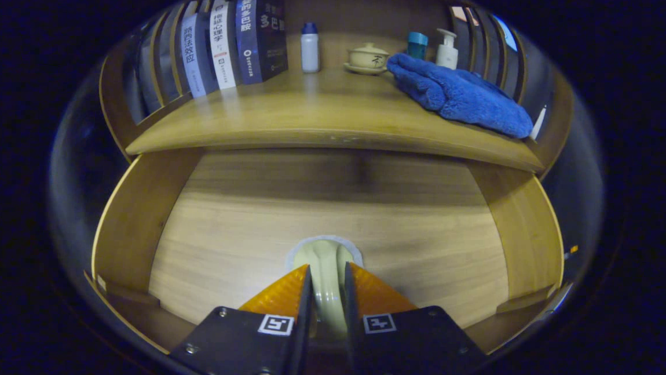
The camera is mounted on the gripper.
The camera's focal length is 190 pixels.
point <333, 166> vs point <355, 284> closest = point <355, 284>
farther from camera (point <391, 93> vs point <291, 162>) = point <291, 162>
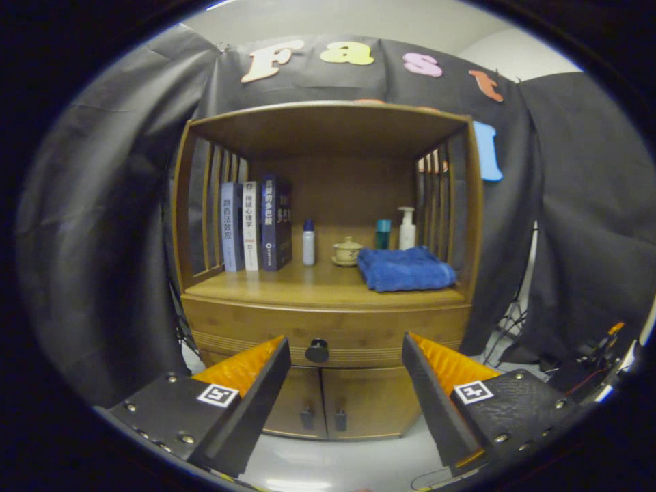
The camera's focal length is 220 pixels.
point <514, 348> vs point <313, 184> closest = point <313, 184>
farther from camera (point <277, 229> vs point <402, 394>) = point <277, 229>
